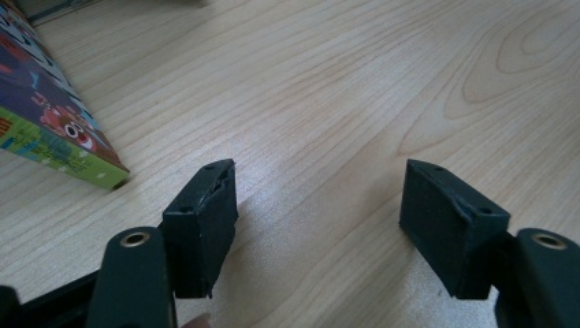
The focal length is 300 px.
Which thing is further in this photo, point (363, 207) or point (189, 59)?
point (189, 59)

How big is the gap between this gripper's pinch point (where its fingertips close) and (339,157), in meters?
0.016

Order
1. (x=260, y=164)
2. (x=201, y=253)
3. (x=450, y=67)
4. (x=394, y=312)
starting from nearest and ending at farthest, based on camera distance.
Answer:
1. (x=201, y=253)
2. (x=394, y=312)
3. (x=260, y=164)
4. (x=450, y=67)

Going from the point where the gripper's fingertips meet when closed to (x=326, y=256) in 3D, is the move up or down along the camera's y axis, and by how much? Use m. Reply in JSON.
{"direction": "down", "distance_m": 0.023}

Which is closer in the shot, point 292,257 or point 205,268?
point 205,268

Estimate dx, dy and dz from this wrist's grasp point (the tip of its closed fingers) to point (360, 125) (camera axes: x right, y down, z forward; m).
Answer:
(0.020, -0.025, 0.014)

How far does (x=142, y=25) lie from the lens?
16.3cm

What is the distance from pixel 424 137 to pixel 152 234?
4.28 inches

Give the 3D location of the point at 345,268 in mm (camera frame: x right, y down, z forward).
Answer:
(18, 34, 97)

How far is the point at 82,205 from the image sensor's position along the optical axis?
0.109 meters

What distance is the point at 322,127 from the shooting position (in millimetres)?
127

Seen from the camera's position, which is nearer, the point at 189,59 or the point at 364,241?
the point at 364,241

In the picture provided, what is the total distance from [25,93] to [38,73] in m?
0.030

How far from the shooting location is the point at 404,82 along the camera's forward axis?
0.461 ft

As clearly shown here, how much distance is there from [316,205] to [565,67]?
0.146m

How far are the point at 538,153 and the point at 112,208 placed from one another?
16.8cm

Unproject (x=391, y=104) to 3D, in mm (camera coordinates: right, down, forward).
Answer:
(46, -27, 134)

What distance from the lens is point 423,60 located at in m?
0.148

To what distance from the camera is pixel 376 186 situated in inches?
4.45

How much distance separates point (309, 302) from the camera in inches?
3.63

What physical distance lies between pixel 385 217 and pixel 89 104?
136mm

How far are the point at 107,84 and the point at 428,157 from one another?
149mm

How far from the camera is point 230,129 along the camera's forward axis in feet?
0.416

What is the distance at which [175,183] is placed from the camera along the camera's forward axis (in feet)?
0.372

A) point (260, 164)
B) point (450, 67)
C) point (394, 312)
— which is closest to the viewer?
point (394, 312)

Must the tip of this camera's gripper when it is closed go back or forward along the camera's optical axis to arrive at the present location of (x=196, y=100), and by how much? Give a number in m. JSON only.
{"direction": "forward", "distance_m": 0.021}

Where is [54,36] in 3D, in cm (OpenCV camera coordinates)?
(-12.7, -6.9, 15.8)
